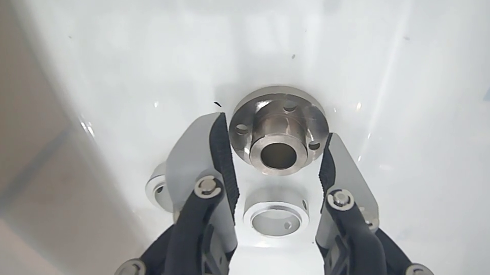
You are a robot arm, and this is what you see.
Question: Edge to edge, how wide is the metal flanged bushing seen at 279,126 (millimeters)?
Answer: Approx. 52 mm

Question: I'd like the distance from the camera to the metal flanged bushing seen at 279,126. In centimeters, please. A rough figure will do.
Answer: Approx. 12 cm

